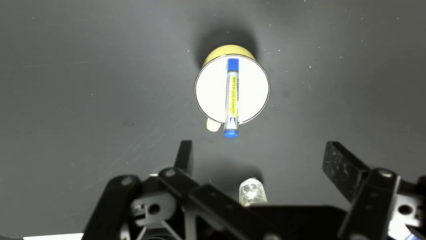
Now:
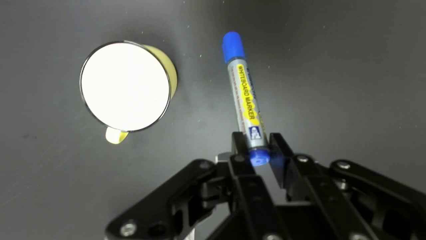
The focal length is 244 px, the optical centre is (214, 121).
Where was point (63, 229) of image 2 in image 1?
hidden
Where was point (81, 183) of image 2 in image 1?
[170, 158]
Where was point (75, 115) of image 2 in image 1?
[166, 104]
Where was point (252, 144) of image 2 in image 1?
moved
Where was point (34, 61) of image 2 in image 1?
[132, 61]
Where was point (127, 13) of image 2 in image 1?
[215, 16]
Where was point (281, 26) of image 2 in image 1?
[356, 20]
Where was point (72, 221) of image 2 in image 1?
hidden
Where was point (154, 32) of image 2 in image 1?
[238, 31]
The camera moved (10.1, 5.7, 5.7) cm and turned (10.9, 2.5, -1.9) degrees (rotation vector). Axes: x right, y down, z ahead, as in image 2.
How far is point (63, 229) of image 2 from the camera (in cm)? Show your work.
Match in image 1: hidden, so can't triangulate
Depth ≈ 41.5 cm
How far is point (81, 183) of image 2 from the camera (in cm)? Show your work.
Match in image 1: (170, 158)
Lens distortion: small
Without the rotation = (170, 158) rotated by (-10.9, -2.5, 1.9) degrees = (154, 206)
Shift in x = 154 − 81 = 73 px
Pixels from centre = 154 − 214 = -60 px
Depth = (focal length × move right − pixels from centre × move ahead) ÷ shift = (244 × 10.1 − (-60) × 5.7) ÷ 73 = (2464.4 − (-342)) ÷ 73 = 2806.4 ÷ 73 = 38.4 cm
